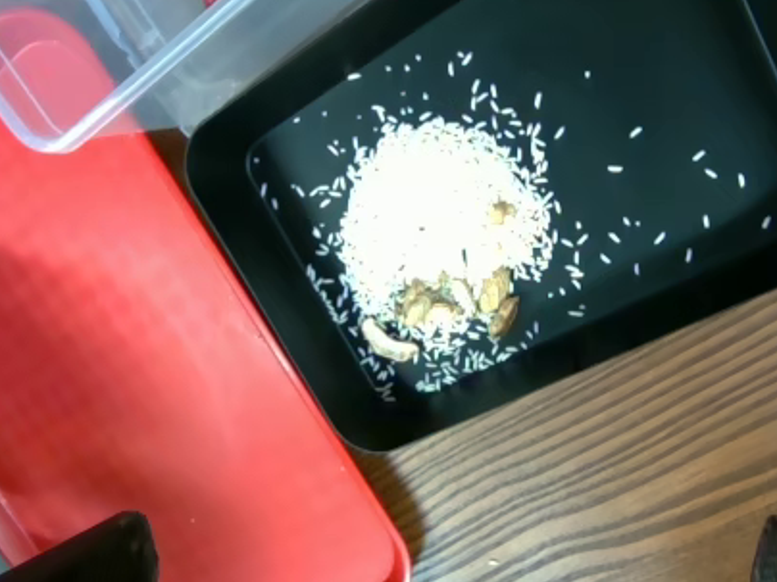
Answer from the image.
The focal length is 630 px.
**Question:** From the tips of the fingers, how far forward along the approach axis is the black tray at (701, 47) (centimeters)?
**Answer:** I'd say 22.4 centimeters.

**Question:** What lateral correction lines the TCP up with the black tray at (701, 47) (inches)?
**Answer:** That's 4.2 inches to the right.

